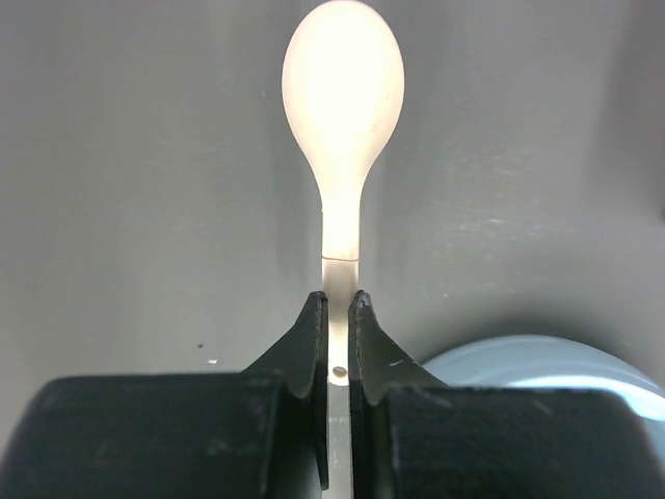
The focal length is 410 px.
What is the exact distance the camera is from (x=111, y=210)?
193mm

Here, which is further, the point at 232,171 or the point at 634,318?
the point at 634,318

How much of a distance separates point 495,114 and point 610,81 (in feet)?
0.160

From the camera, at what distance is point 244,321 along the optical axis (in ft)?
0.711

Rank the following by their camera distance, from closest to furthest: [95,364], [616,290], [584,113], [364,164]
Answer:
[364,164], [584,113], [616,290], [95,364]

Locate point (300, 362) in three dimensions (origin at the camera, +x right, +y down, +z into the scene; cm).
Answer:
(-0.8, 2.3, 8.4)

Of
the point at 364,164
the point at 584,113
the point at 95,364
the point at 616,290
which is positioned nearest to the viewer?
the point at 364,164

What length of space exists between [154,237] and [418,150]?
13.3 cm

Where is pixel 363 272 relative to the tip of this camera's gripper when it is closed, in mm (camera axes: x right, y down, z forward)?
(12, -8, 56)

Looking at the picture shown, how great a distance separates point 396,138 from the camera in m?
0.180

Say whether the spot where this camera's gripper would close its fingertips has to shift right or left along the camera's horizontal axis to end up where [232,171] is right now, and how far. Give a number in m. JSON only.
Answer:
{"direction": "left", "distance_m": 0.049}

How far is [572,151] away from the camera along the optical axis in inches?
7.12

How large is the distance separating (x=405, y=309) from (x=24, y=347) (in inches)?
8.35

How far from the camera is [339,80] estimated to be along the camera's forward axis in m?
0.124

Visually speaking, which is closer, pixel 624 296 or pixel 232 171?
pixel 232 171

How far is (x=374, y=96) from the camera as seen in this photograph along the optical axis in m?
0.126

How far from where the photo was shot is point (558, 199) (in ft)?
0.621

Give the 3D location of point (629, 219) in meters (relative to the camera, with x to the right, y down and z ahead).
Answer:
(0.140, -0.015, 0.193)

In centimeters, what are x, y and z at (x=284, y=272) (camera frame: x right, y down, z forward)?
(-2.7, 1.1, 20.5)

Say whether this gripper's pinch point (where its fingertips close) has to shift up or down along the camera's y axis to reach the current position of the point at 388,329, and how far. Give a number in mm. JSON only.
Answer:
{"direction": "down", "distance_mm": 23}

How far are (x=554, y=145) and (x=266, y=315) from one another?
16.1 centimetres

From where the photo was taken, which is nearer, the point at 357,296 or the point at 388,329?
the point at 357,296

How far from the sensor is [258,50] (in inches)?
6.54

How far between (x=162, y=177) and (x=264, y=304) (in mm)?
79

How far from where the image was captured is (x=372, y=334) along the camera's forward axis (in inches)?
4.01

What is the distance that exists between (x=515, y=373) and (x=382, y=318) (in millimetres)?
68

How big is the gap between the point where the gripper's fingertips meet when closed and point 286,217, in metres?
0.062
